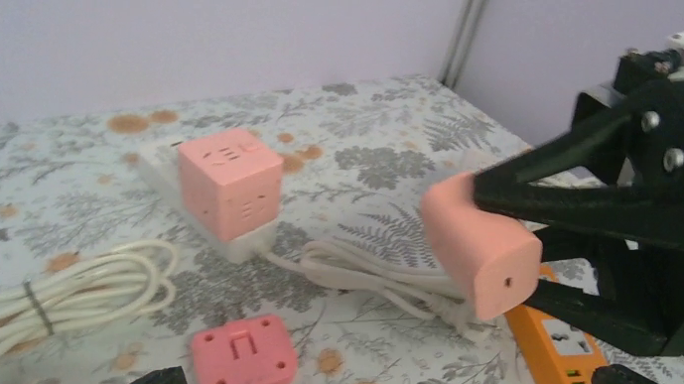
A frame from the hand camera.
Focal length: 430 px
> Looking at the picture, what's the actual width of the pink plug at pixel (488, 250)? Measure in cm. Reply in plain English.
A grasp on the pink plug at pixel (488, 250) requires a jaw opening of about 3.2 cm.
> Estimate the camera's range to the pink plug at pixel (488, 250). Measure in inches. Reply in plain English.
The distance between the lens and the pink plug at pixel (488, 250) is 5.8 in.
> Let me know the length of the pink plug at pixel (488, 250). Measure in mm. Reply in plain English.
Tip to tip, the pink plug at pixel (488, 250) measures about 55 mm.
